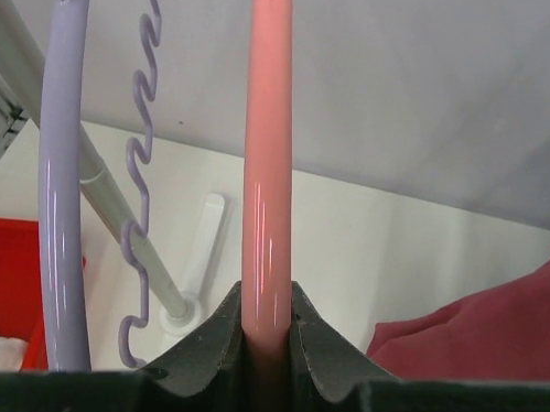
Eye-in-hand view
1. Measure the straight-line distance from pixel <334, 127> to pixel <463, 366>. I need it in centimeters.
34 cm
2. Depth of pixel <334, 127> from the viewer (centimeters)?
60 cm
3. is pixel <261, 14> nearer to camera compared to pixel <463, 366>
Yes
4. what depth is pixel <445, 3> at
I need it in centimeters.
41 cm
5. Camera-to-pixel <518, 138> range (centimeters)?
52 cm
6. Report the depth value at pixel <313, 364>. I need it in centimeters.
8 cm
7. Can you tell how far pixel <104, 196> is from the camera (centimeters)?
28 cm
